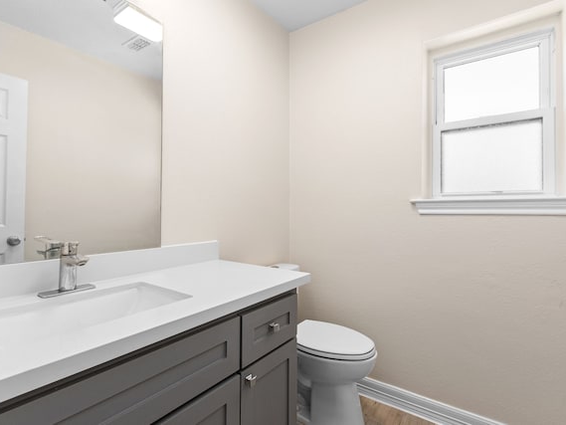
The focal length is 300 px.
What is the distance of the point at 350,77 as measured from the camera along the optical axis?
1.96m

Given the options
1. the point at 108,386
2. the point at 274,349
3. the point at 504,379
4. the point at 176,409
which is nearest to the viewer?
the point at 108,386

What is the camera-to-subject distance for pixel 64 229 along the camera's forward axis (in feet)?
3.42

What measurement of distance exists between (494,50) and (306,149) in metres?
1.18

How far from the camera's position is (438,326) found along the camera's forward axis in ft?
5.54

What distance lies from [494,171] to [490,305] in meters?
0.71

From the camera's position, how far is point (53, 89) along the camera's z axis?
102cm

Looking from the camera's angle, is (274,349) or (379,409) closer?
(274,349)

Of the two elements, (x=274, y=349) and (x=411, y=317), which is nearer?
(x=274, y=349)

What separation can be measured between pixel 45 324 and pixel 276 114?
1.76 meters

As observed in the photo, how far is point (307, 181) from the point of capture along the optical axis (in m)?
2.15

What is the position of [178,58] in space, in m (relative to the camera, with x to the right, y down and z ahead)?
(-0.52, -0.77, 1.47)

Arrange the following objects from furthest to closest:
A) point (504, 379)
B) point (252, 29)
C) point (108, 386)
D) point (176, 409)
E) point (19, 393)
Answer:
point (252, 29), point (504, 379), point (176, 409), point (108, 386), point (19, 393)

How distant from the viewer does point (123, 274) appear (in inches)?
46.6

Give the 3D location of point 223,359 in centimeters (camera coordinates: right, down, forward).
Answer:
(-17, 42, 86)

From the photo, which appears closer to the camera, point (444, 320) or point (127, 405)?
point (127, 405)

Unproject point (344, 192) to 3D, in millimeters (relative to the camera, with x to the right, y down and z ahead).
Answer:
(403, -131, 1984)

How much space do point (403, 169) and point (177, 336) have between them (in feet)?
5.01

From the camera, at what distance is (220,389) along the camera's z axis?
2.75 ft

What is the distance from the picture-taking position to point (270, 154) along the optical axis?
2.06 m

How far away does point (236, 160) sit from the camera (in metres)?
1.80

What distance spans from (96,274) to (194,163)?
70 centimetres

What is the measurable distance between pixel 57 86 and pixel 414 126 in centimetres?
171
